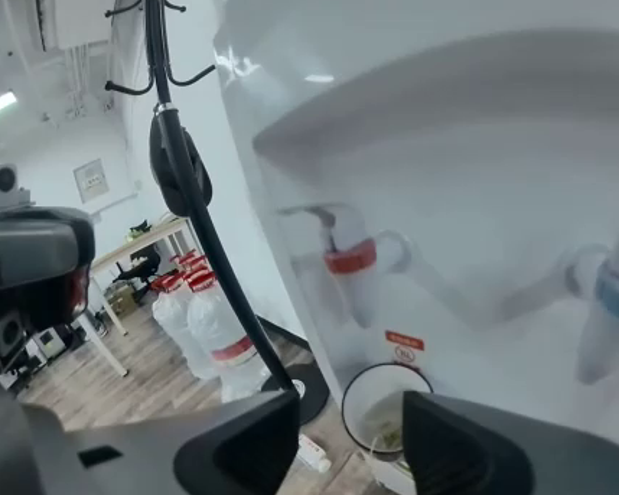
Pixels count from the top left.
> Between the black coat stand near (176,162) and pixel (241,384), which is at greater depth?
Pixel (241,384)
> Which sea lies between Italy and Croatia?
The Adriatic Sea lies between Italy and Croatia.
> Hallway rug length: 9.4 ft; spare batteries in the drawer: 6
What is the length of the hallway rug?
9.4 ft
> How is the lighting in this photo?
The room is brightly lit, with some glare on the shiny white surface.
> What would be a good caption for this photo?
A robot gripper works beside a white water dispenser in a bright room.
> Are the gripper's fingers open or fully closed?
Partly open
